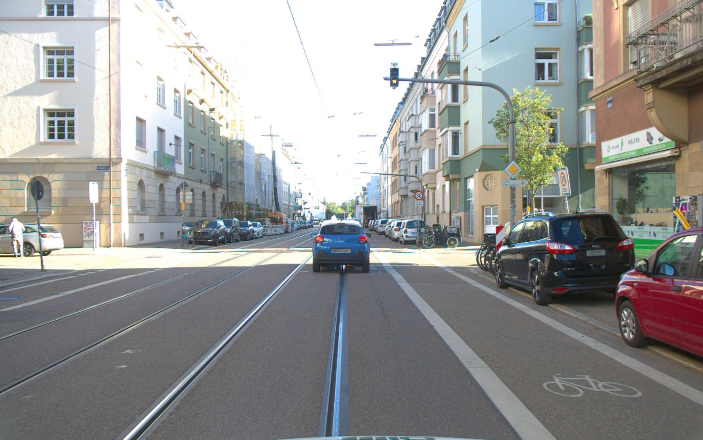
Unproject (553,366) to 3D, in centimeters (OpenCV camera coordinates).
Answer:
(213, 156, 643)

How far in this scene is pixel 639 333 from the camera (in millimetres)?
7524

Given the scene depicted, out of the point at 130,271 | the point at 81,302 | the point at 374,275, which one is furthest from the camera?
the point at 130,271

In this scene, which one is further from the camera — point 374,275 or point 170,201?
point 170,201

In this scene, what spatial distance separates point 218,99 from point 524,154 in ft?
117

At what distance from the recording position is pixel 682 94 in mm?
12716

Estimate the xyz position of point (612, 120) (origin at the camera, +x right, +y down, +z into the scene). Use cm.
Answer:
(733, -262, 1699)

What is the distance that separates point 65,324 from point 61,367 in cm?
276

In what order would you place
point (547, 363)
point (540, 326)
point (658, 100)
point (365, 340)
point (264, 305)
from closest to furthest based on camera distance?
1. point (547, 363)
2. point (365, 340)
3. point (540, 326)
4. point (264, 305)
5. point (658, 100)

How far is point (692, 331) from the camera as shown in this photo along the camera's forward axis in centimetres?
623

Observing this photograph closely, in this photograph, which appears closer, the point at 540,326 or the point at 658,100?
the point at 540,326

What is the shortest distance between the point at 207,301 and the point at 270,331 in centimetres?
353

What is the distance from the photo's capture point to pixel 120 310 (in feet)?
34.0

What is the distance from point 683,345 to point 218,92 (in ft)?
180

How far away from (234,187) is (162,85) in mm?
25372

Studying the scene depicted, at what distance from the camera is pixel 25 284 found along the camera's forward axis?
15871 millimetres

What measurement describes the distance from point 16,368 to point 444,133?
119 feet

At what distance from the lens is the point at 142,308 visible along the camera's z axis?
34.6 feet

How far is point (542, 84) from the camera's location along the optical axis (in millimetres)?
33039

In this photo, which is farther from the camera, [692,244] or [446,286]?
[446,286]

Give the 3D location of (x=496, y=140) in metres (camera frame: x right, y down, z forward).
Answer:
(7.76, -4.00, 33.01)

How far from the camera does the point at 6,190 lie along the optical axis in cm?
3254

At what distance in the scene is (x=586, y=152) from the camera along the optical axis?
32.6 metres
